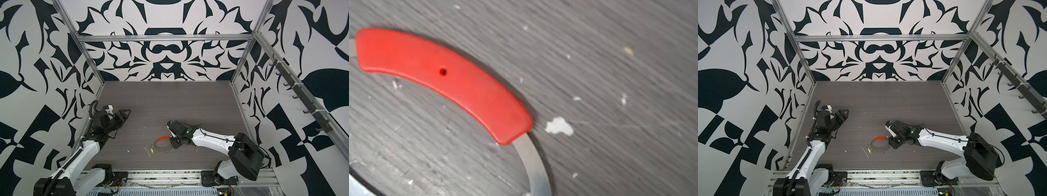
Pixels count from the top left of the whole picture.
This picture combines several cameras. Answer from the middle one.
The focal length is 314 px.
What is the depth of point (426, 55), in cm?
13.1
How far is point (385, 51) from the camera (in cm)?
13.3
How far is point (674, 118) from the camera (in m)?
0.123
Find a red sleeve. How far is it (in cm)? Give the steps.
Pixel: (444, 82)
Edge pixels: (357, 33), (531, 128)
Apparent span = sqrt((531 - 357)^2 + (128 - 33)^2) = 198 px
Real span ≈ 8.3 cm
Depth = focal length * real span / apparent span = 314 * 8.3 / 198 = 13.2 cm
